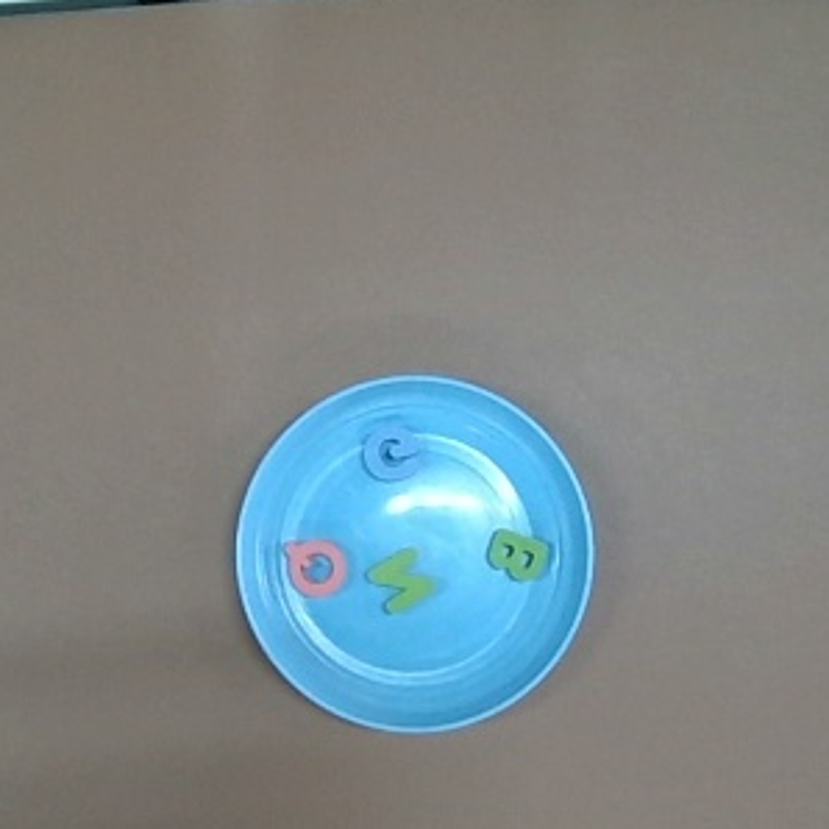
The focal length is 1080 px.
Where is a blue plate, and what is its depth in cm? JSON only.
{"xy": [413, 527], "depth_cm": 61.8}
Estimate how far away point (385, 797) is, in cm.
62.2
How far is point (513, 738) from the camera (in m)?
0.622
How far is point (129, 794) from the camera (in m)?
0.621
